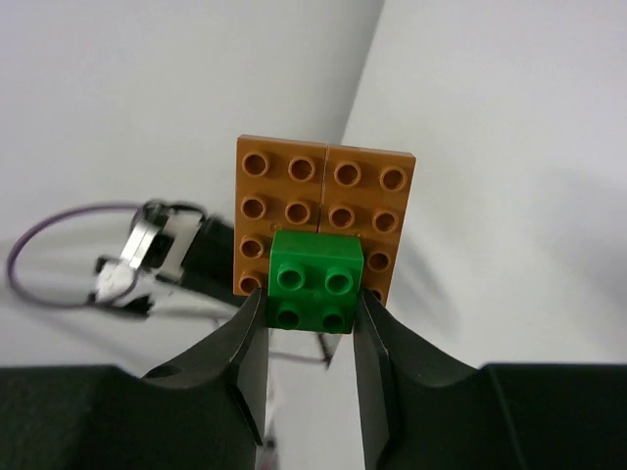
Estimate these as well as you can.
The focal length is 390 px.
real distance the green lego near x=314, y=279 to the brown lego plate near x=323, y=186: 1.3 inches.
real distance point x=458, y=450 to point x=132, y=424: 1.1 inches.
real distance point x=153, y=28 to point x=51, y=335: 32.7 inches.
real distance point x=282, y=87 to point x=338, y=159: 33.7 inches.
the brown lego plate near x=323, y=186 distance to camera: 5.3 inches.
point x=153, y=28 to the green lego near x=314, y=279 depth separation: 26.4 inches.
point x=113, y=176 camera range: 36.4 inches.
